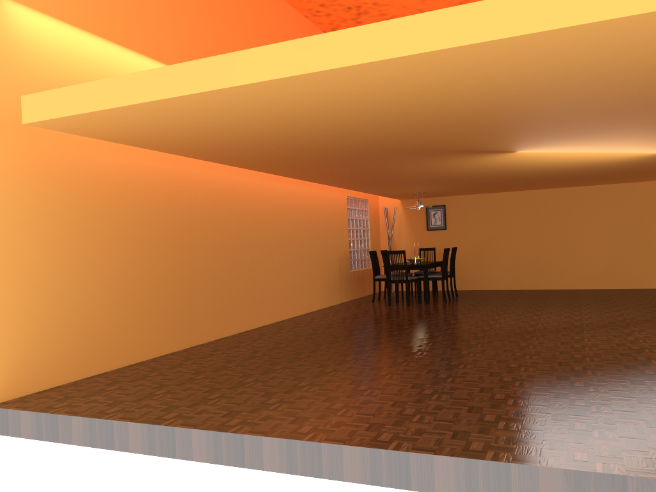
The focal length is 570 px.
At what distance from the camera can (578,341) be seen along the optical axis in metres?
4.85

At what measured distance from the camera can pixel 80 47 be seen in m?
4.34

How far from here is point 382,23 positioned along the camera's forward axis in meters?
2.48

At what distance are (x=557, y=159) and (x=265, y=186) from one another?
10.8ft

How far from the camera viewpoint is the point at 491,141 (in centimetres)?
471

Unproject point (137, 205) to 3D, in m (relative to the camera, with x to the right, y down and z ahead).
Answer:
(-1.63, -0.35, 4.84)

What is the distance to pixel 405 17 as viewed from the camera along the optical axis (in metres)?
2.44

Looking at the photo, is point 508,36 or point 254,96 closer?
point 508,36

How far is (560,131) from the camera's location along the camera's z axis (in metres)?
4.36

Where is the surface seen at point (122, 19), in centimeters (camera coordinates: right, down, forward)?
(-173, -190, 476)

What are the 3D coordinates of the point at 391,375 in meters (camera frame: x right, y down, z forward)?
(0.44, 0.89, 3.93)

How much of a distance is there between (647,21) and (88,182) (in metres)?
3.78

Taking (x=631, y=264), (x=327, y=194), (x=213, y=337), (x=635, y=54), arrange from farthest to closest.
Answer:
1. (x=631, y=264)
2. (x=327, y=194)
3. (x=213, y=337)
4. (x=635, y=54)

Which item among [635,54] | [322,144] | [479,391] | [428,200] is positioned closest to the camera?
[635,54]

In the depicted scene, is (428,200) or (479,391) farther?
(428,200)

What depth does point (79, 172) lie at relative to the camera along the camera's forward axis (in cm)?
429

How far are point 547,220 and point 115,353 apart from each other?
7.59 m

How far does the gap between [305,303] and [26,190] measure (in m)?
4.42

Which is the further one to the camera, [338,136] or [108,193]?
[108,193]

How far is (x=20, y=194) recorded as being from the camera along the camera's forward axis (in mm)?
3822

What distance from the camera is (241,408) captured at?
3.26 meters

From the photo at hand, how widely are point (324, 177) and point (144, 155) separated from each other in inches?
90.3

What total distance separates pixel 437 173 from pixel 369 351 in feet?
9.06
